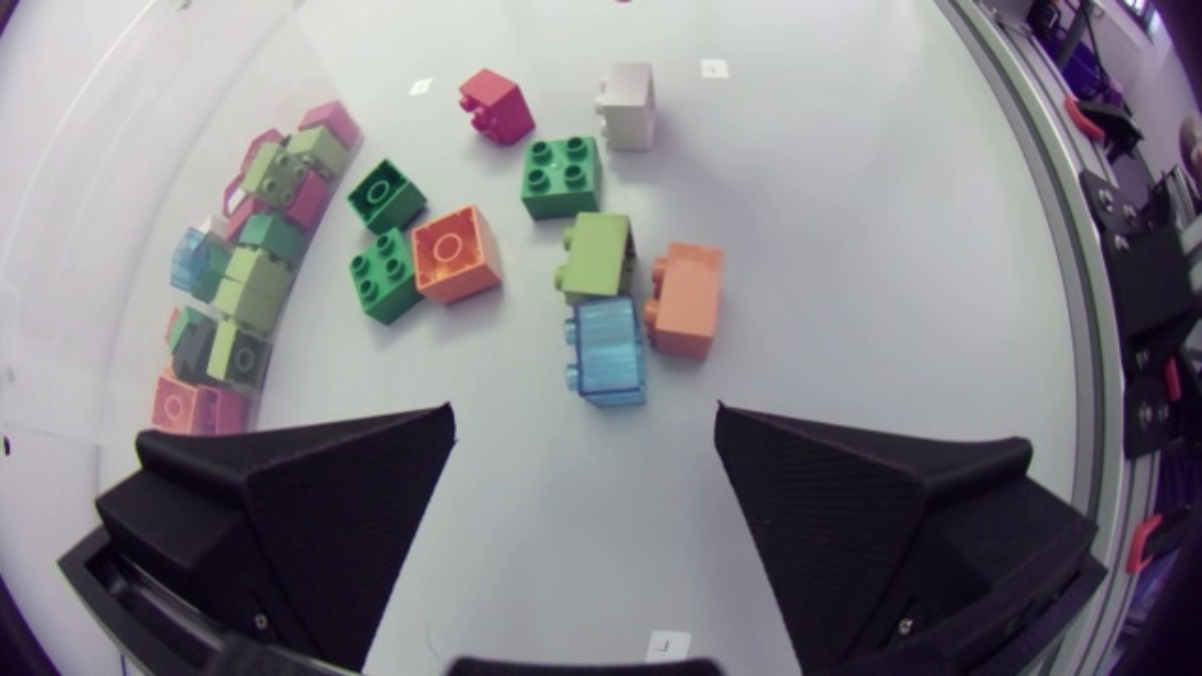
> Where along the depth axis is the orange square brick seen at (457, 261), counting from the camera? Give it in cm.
17.1 cm.
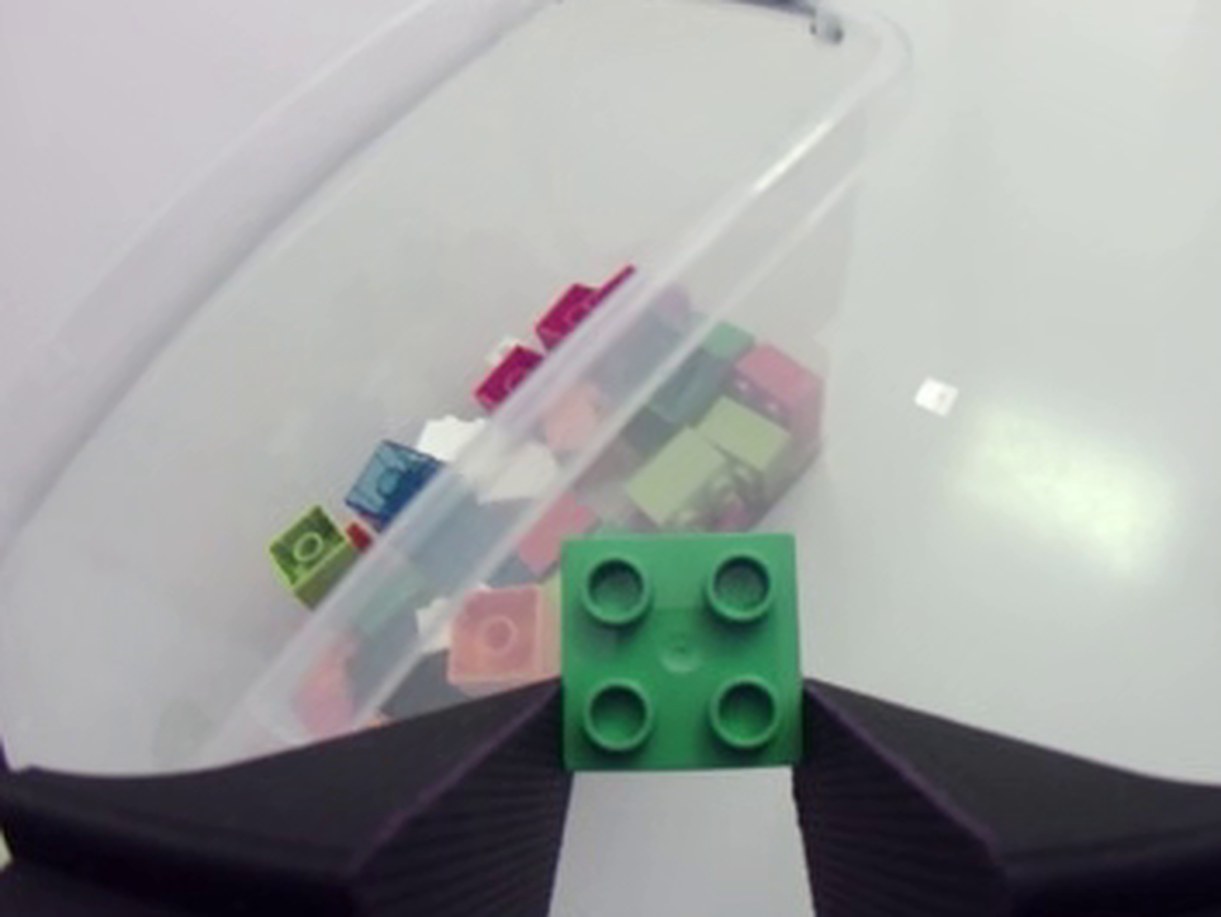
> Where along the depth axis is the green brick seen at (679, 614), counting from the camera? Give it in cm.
10.3 cm.
